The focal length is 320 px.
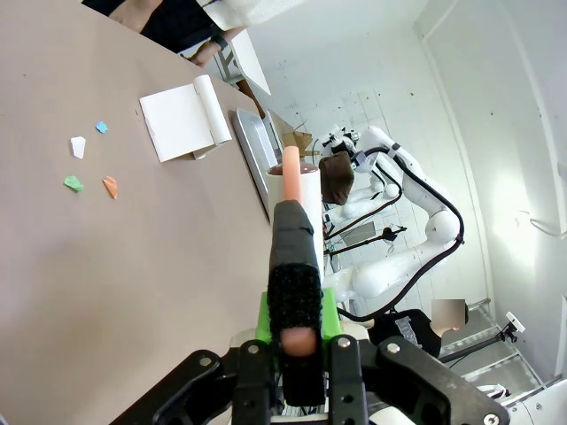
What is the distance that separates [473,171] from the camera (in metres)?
3.34

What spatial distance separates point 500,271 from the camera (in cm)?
327.3

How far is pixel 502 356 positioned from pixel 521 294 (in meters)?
0.80

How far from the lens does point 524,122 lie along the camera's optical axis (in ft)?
6.61

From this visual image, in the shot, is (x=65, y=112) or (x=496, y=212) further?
(x=496, y=212)

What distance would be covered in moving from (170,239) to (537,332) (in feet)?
12.16

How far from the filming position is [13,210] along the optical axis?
0.597 feet

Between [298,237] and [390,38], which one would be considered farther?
[390,38]

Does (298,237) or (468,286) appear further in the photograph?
(468,286)

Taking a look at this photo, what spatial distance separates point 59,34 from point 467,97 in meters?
3.55

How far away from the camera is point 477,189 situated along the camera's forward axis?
3.39 meters

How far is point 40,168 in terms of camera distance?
21.7 cm

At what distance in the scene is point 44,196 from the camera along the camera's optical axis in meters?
0.22

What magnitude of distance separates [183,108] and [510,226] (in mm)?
3432

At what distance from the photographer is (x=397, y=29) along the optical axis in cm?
322.0

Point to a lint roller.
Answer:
[306,186]

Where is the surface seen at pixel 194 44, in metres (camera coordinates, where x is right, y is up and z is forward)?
(-0.269, 0.519, 0.770)

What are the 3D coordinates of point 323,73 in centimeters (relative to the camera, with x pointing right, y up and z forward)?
(42.1, 193.6, 365.6)
